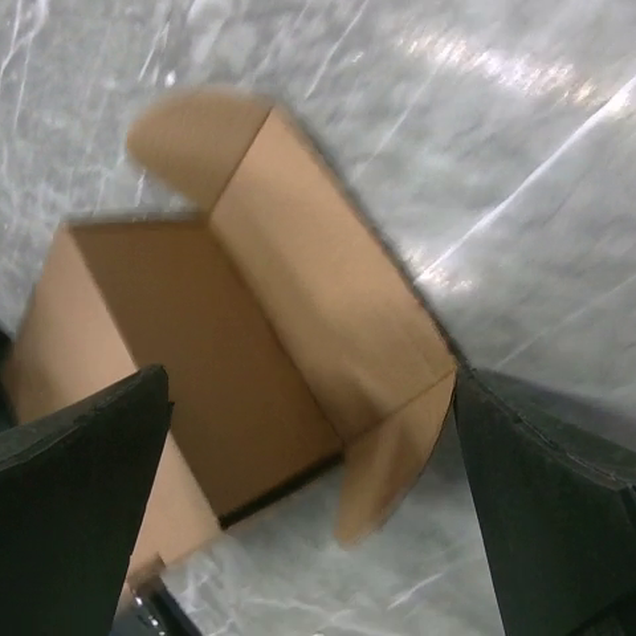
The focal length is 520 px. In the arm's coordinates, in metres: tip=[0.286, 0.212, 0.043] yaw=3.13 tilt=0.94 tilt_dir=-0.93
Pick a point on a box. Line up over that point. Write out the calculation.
Box: pixel (305, 357)
Spot straight below the gripper: (368, 360)
Gap right in the picture ≈ -0.027 m
Gap up in the picture ≈ -0.003 m
Picture right, in the arm's axes = (cos(yaw), sin(yaw)) = (cos(3.13), sin(3.13)) = (-1.000, 0.012)
Picture up, in the arm's axes = (-sin(yaw), cos(yaw)) = (-0.012, -1.000)
Move = gap right × picture right + gap up × picture up = -0.027 × (-1.000, 0.012) + (-0.003) × (-0.012, -1.000) = (0.027, 0.003) m
Target = tip + move = (0.286, 0.212) + (0.027, 0.003) = (0.313, 0.215) m
Length of the move = √(0.027² + 0.003²) = 0.027 m
Lined up before moving (within 0.02 m)? 0.027 ≥ 0.02, so no
